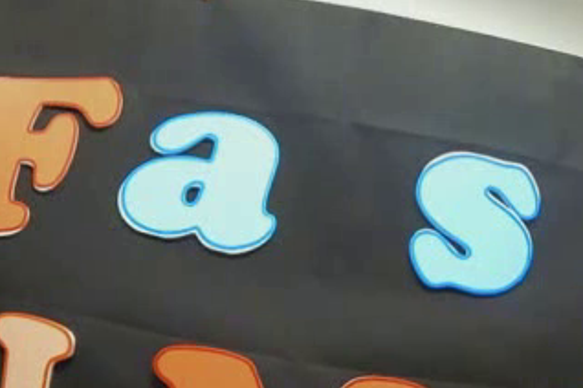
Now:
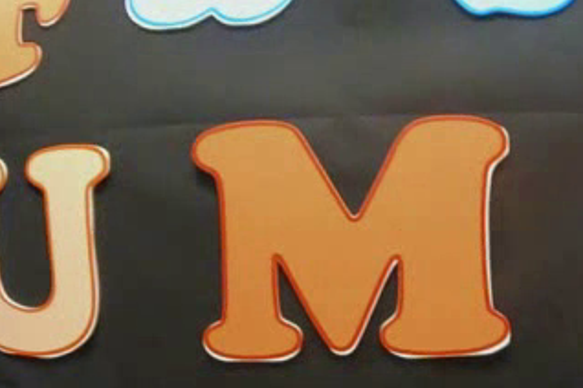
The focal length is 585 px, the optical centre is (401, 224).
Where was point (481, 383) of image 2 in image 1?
out of view
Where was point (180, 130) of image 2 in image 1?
[146, 337]
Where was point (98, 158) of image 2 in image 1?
[63, 339]
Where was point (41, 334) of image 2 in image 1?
out of view
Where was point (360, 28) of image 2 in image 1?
[325, 279]
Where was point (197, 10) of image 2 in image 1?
[182, 224]
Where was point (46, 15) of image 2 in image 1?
[42, 179]
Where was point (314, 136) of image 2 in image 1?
[266, 372]
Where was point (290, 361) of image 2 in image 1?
out of view
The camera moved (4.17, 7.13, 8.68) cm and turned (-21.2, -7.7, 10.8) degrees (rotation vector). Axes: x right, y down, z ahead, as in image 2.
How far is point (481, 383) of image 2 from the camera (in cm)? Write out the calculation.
Same point in image 1: out of view, so can't triangulate
Estimated depth ≈ 68.0 cm
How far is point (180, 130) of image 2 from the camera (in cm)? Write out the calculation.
Same point in image 1: (146, 337)
Lens distortion: too large to triangulate
Estimated depth ≈ 65.6 cm
